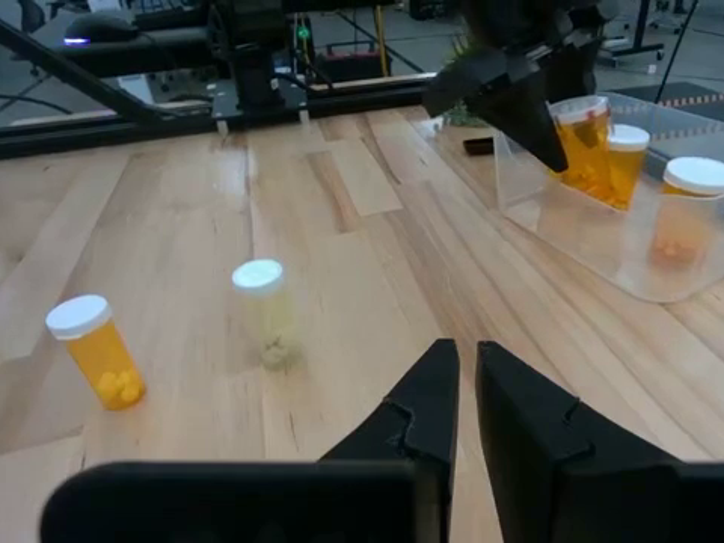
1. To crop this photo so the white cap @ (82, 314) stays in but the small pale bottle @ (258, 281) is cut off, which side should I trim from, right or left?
right
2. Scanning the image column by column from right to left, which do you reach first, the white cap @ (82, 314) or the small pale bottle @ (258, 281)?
the small pale bottle
